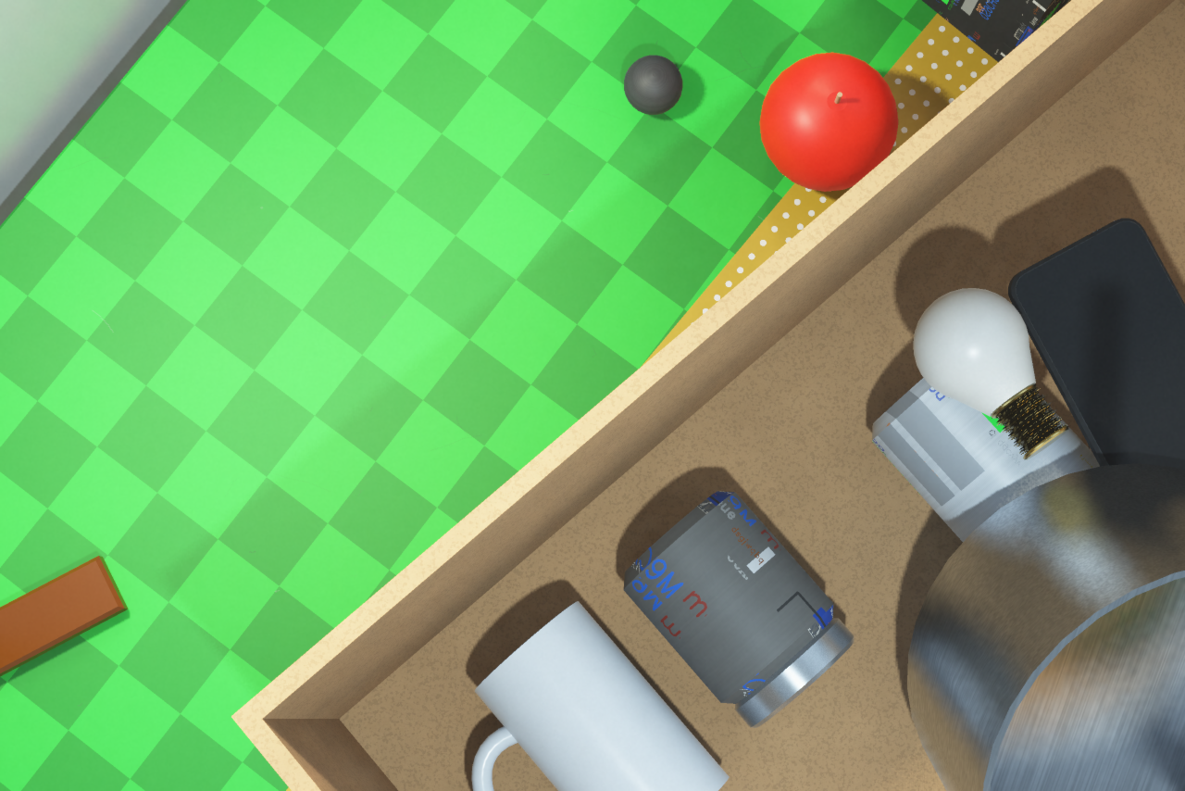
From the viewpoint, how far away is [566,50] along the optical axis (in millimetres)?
978

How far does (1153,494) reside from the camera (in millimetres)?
798

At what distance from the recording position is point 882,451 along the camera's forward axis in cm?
90.1

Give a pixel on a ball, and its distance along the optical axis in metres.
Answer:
(653, 84), 0.943 metres

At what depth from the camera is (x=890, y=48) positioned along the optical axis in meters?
0.98

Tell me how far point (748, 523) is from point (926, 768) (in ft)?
0.52

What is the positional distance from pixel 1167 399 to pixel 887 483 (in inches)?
5.83

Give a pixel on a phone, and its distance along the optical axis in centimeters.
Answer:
(1112, 342), 85.8 centimeters

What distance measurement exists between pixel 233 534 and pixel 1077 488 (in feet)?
1.37

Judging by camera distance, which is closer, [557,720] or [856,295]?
[557,720]

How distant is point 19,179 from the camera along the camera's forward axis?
0.99 meters

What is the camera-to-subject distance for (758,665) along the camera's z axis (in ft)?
2.79

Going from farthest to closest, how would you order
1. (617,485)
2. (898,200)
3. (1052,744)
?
(617,485), (1052,744), (898,200)

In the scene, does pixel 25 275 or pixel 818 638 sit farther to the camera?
pixel 25 275

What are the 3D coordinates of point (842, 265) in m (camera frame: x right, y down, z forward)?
(0.119, -0.062, 0.870)

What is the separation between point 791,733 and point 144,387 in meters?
0.38

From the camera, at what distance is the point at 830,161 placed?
911 mm

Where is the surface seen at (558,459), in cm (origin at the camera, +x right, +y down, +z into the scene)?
(-1.3, 2.5, 71.8)

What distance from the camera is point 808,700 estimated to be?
0.92m
